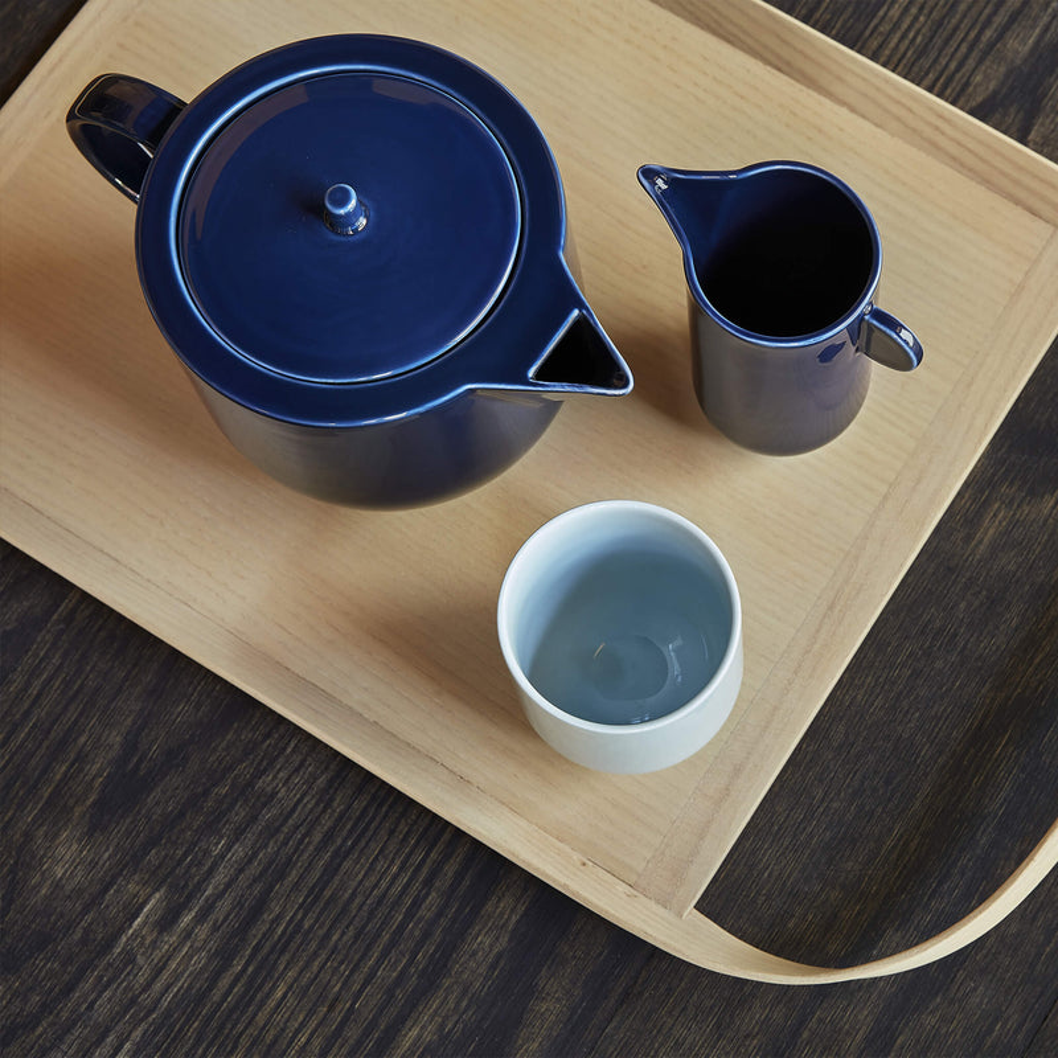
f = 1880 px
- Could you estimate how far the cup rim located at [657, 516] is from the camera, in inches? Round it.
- 26 inches
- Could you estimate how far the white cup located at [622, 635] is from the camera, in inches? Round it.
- 28 inches
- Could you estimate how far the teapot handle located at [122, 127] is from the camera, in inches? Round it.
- 25 inches
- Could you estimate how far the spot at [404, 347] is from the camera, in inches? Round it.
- 23 inches
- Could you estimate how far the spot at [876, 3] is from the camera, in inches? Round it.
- 34 inches
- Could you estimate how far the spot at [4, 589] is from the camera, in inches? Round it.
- 32 inches
